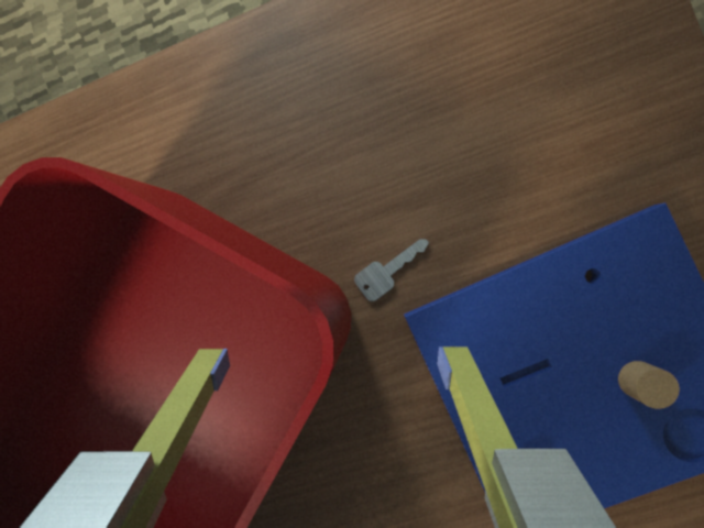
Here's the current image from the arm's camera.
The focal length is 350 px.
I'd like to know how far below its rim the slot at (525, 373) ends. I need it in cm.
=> 0.4
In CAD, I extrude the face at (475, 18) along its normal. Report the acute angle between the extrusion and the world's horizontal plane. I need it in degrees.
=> 90
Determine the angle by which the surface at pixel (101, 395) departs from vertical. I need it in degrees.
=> 90
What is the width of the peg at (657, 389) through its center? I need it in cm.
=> 2.2
